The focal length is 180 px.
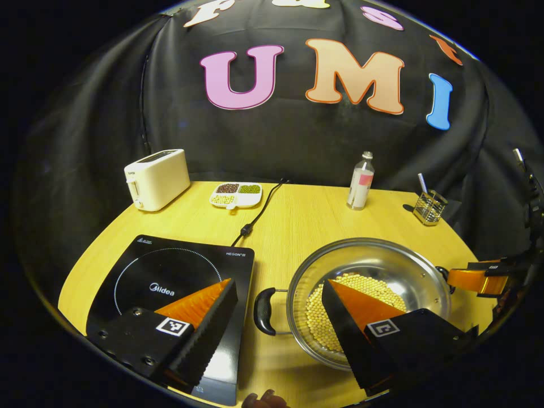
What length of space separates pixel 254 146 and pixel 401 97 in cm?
57.4

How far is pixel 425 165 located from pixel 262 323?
30.94 inches

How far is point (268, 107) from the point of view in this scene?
517mm

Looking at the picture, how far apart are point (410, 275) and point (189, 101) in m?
0.855

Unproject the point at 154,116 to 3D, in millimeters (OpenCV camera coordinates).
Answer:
(-493, -412, 550)

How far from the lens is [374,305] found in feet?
0.297

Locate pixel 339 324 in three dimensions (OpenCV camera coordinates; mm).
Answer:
(45, 94, 92)

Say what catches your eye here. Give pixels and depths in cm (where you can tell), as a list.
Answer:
- bottle [360,181]: 44.5 cm
- wire holder [430,207]
- white toaster [157,179]: 45.2 cm
- divided dish [236,194]: 53.8 cm
- black cable [260,212]
- black induction cooktop [173,283]: 20.3 cm

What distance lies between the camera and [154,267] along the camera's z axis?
0.735 feet

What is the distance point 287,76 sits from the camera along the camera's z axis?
0.437 meters

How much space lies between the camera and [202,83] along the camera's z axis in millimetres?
479

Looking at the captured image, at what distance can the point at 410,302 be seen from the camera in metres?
0.188

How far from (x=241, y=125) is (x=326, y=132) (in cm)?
29.0

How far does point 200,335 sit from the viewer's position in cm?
6.4

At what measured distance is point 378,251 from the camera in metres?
0.258

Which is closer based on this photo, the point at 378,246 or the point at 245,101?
the point at 378,246

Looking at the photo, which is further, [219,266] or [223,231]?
[223,231]

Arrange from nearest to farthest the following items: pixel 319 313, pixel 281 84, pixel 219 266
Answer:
1. pixel 319 313
2. pixel 219 266
3. pixel 281 84
